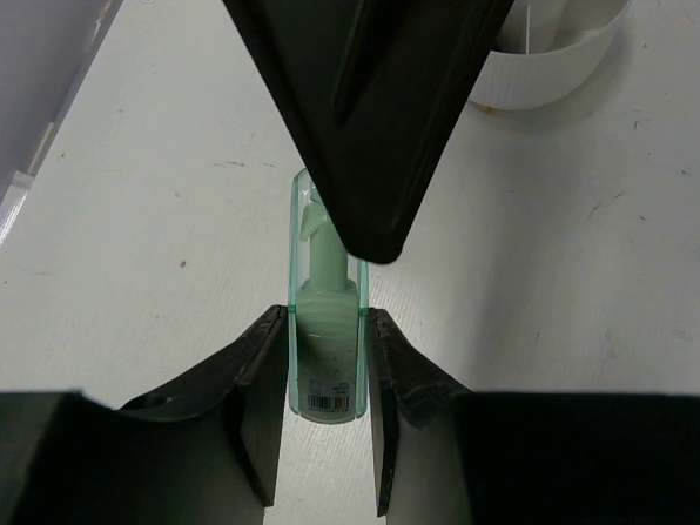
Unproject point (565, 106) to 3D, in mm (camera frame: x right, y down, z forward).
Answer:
(191, -138, 407)

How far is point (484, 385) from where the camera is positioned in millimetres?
368

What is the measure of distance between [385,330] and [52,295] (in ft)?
1.545

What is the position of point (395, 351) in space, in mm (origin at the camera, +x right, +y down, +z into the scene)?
(10, 20, 102)

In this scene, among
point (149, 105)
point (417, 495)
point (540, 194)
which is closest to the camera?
point (417, 495)

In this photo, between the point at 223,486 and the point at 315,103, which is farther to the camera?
the point at 315,103

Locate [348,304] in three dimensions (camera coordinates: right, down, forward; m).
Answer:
(-0.001, 0.013, 0.139)

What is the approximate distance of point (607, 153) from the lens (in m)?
0.391

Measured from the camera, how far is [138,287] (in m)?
0.450

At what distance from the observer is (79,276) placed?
466 millimetres

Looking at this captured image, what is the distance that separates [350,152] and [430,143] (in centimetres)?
1.7

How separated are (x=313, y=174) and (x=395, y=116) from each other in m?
0.022

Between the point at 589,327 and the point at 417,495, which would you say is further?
the point at 589,327

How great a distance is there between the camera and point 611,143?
39.2cm

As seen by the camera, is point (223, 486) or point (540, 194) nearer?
point (223, 486)

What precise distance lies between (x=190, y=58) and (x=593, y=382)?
0.504 m

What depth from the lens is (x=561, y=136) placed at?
0.402m

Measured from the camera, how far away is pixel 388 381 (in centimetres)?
8.6

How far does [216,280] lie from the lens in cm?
43.5

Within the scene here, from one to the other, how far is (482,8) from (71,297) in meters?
0.492

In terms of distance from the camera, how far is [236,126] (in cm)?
47.0

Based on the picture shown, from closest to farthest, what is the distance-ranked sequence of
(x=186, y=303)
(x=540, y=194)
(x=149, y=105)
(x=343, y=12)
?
(x=343, y=12), (x=540, y=194), (x=186, y=303), (x=149, y=105)

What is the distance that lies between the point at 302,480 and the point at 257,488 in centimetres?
31.6
